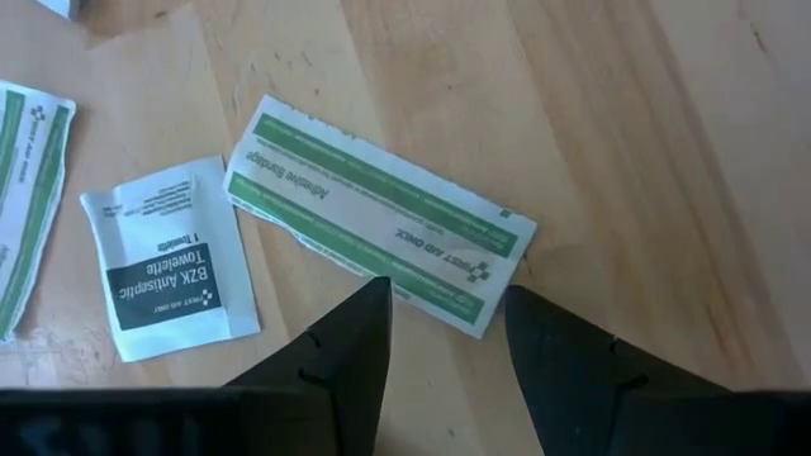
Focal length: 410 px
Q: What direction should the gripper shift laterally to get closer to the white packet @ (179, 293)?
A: Left
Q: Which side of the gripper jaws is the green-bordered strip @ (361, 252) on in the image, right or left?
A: Left
